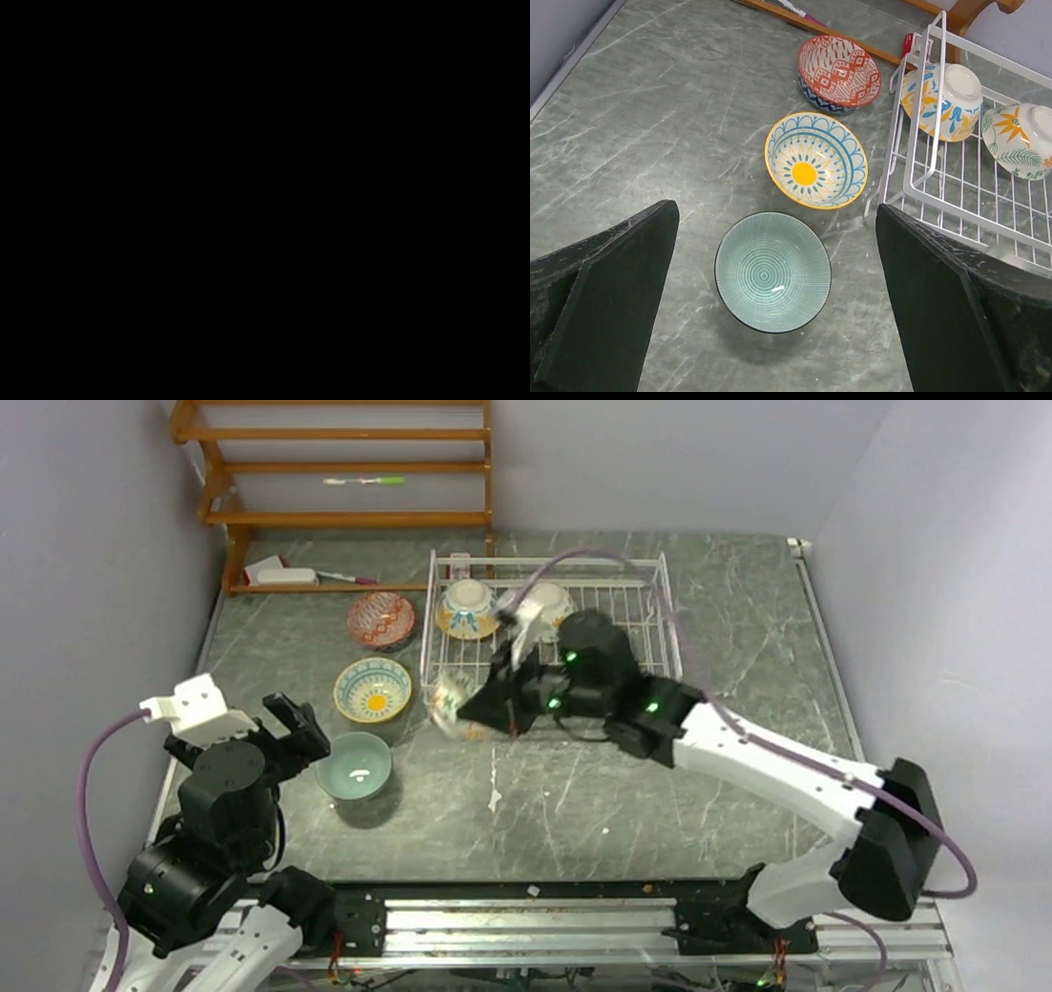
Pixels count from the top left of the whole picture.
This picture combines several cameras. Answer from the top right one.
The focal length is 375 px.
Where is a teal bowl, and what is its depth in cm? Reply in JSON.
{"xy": [773, 270], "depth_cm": 39.3}
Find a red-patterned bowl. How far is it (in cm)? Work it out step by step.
Position in the image: (839, 74)
Endpoints: (804, 43), (872, 100)
Span in pixels = sqrt((872 - 804)^2 + (100 - 43)^2) = 89 px
Real span: about 11.8 cm
Depth = focal length * real span / span in pixels = 375 * 11.8 / 89 = 49.7 cm
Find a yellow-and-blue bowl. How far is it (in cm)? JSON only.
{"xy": [817, 160], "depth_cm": 47.1}
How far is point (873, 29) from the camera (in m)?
0.631
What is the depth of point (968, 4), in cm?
61.1
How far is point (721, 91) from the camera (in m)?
0.493
